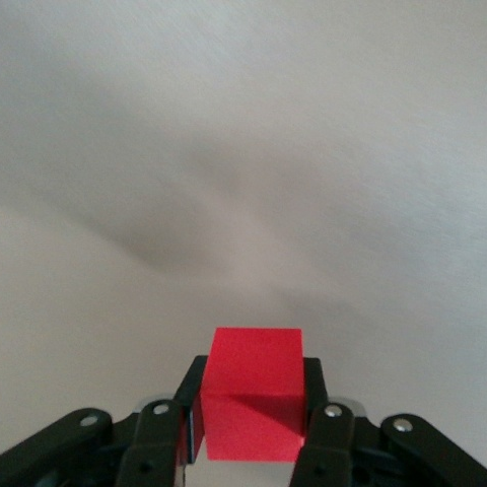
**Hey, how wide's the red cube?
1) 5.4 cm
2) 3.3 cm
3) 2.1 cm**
2) 3.3 cm

